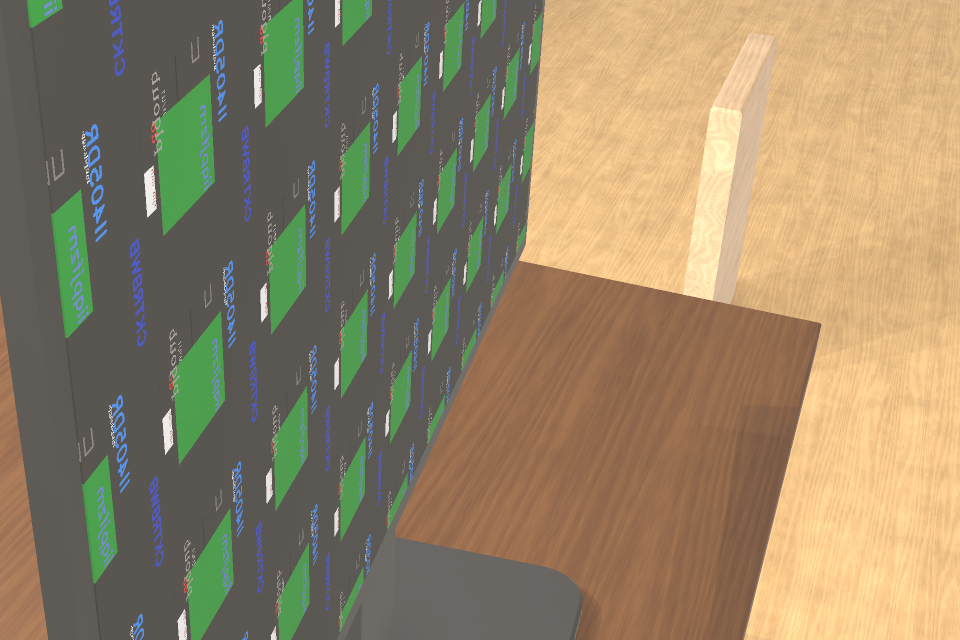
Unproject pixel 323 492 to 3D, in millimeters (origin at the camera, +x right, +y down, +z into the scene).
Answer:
(-57, 63, 520)

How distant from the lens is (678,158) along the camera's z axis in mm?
2875

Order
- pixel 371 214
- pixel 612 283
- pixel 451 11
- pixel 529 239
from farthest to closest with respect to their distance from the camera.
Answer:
pixel 529 239 > pixel 612 283 > pixel 451 11 > pixel 371 214

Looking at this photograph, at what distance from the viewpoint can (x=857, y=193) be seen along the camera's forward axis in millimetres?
2780

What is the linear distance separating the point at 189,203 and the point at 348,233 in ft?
0.480

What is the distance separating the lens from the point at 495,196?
0.763m

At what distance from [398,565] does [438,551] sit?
0.026 meters

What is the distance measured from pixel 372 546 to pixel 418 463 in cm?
7.5

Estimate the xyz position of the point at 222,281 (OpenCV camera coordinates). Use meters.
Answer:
(-0.069, -0.010, 0.383)

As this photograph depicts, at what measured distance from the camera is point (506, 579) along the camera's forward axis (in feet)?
2.583

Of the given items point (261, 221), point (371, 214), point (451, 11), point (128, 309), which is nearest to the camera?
point (128, 309)

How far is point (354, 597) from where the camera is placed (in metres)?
0.597

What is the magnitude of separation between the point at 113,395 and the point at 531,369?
2.207 ft

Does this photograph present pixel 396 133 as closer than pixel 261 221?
No

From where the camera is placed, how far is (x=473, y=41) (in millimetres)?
643

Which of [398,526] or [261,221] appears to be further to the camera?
[398,526]

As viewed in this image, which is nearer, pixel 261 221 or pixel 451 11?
pixel 261 221

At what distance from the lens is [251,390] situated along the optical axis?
421 millimetres

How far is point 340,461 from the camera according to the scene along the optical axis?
0.537 metres

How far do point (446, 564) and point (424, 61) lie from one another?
334mm

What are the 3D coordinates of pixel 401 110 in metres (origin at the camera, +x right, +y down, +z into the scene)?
(-0.030, -0.079, 0.538)

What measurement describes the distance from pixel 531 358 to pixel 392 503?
373 millimetres

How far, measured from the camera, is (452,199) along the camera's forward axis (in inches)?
25.82
